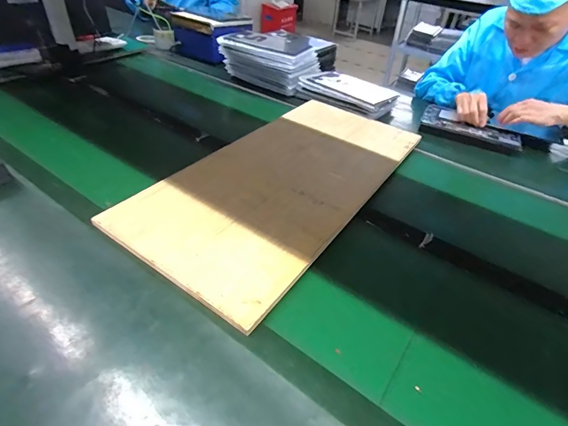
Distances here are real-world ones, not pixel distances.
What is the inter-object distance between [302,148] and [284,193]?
0.592ft

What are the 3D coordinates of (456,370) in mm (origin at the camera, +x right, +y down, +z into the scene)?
(234, 213, 467)

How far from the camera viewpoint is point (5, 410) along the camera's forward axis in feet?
1.283

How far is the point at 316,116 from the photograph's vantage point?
3.143 ft

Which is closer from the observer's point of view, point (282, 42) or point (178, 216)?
point (178, 216)

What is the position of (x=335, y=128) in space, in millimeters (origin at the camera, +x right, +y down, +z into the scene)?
(137, -224, 911)

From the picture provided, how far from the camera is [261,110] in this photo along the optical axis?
3.804ft

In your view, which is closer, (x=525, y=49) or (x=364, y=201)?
(x=364, y=201)

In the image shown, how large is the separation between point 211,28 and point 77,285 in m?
1.026

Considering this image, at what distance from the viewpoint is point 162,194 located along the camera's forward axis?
2.106ft

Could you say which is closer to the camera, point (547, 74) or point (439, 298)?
point (439, 298)

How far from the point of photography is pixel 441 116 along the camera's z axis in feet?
3.340

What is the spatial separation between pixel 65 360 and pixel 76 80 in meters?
1.019

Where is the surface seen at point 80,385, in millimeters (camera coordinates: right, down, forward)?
(-245, 208, 414)

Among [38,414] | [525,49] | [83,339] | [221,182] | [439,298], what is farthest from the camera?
[525,49]

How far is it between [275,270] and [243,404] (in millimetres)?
188

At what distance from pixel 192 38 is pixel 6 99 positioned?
66.2cm

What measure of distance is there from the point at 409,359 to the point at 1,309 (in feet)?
1.853

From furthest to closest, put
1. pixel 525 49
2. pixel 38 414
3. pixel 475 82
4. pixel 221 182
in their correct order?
pixel 475 82, pixel 525 49, pixel 221 182, pixel 38 414

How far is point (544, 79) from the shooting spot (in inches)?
38.32

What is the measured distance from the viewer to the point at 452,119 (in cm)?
100.5

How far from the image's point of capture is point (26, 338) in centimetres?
44.7

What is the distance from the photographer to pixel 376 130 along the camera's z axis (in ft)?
2.997
